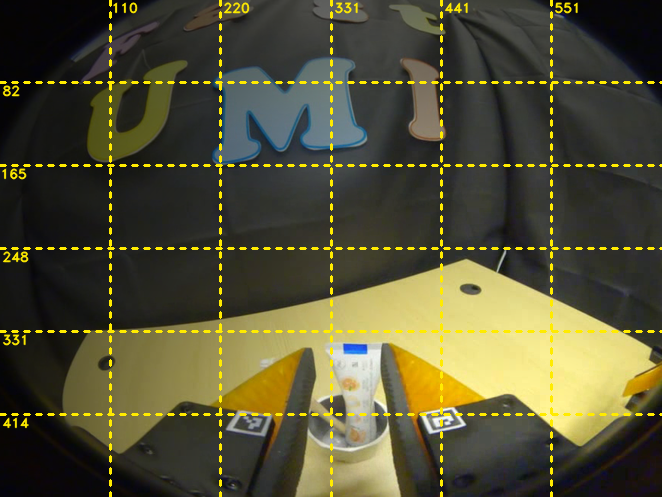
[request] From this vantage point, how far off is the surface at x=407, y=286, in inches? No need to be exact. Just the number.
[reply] 24
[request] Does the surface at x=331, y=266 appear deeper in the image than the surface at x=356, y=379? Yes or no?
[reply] Yes
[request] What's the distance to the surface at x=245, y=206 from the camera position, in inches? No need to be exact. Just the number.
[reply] 23
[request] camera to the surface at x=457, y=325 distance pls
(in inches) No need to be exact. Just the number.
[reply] 17
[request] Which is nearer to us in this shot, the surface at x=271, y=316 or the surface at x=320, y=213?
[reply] surface at x=271, y=316
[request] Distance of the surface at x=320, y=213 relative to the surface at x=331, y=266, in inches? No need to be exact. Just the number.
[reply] 7
